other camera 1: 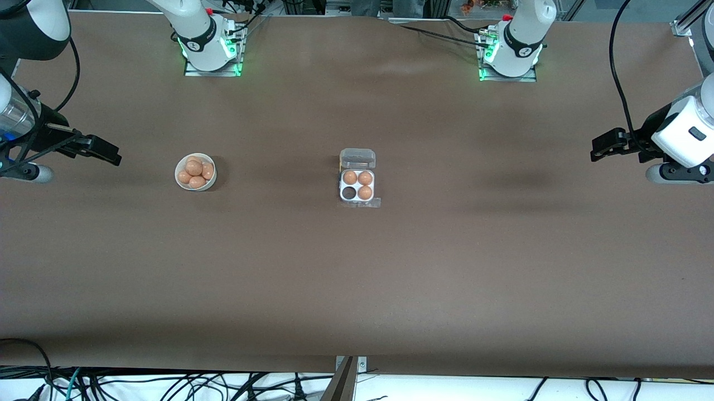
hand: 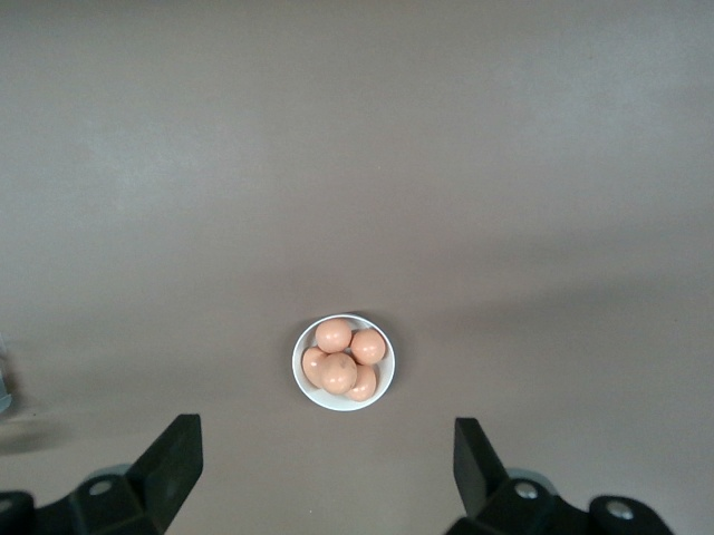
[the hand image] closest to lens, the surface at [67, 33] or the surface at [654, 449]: the surface at [67, 33]
